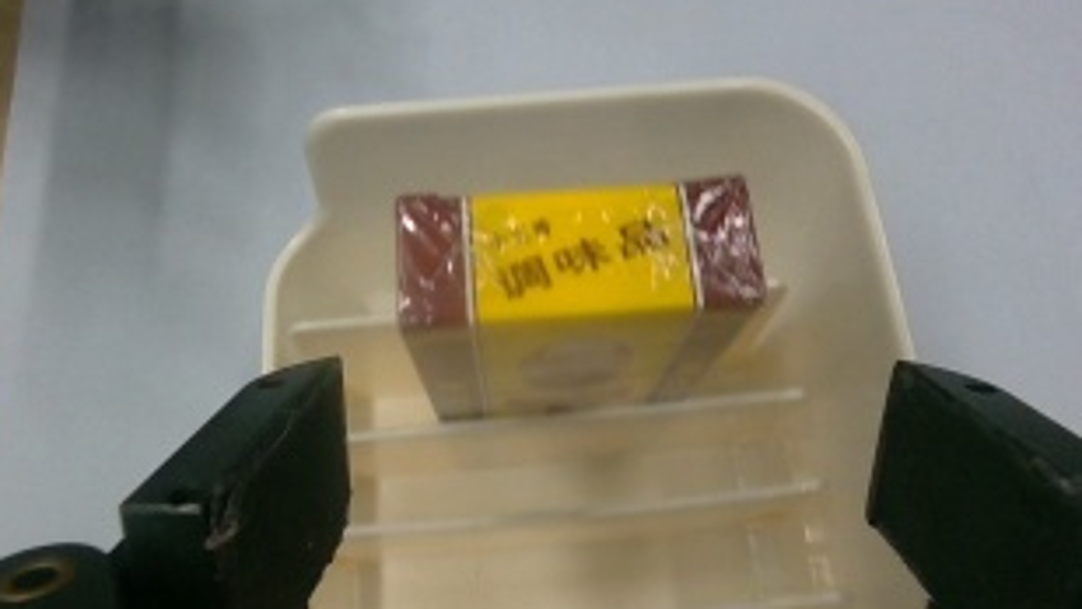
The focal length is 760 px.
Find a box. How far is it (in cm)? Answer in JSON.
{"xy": [583, 299], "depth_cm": 12.1}
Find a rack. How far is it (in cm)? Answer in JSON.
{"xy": [845, 232], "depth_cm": 17.0}
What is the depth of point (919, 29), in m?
0.296
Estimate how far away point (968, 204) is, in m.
0.273
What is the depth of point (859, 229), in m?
0.166
